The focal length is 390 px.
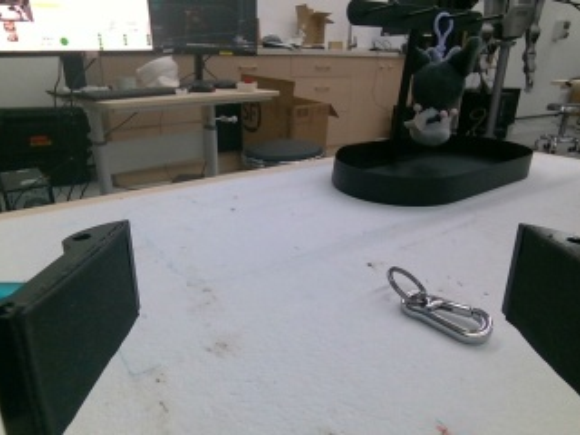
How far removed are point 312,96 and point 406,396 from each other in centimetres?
289.7

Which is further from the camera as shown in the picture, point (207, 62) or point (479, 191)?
point (207, 62)

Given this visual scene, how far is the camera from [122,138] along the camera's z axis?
6.669ft

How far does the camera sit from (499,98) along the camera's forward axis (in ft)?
10.631

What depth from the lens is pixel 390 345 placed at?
0.205m

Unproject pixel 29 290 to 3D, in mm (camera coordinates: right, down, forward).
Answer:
(-41, 12, 61)

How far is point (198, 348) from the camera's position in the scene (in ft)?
0.655

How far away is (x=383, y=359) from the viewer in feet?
0.639

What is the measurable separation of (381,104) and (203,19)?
1.894 m

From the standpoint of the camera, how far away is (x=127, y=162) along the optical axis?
1.975 metres

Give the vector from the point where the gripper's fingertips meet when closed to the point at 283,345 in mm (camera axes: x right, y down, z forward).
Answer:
(-10, 59, 90)

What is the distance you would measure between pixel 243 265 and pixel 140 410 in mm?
130

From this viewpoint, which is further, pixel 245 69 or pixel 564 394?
pixel 245 69

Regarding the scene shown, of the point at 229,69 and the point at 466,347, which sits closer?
the point at 466,347

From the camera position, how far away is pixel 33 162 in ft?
7.230

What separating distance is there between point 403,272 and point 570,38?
4.453 m

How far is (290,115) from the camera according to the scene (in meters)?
2.298

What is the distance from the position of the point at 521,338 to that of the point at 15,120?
8.440 feet

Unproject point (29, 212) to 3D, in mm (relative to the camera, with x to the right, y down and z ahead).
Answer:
(-260, -5, 385)

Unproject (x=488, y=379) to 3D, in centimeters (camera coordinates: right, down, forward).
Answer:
(9.2, 7.5, 18.3)

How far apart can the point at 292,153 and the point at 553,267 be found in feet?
4.631

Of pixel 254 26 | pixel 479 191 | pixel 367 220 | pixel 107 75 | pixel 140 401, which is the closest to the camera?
pixel 140 401

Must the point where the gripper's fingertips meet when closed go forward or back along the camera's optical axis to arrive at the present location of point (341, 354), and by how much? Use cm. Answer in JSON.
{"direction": "forward", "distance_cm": 8.4}

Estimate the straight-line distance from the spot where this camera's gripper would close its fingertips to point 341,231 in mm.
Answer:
228

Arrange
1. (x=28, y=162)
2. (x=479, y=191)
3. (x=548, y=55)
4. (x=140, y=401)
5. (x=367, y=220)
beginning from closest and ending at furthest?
1. (x=140, y=401)
2. (x=367, y=220)
3. (x=479, y=191)
4. (x=28, y=162)
5. (x=548, y=55)

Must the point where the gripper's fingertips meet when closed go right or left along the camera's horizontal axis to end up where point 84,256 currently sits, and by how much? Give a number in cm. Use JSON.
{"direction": "left", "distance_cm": 4.5}

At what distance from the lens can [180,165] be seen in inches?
89.44
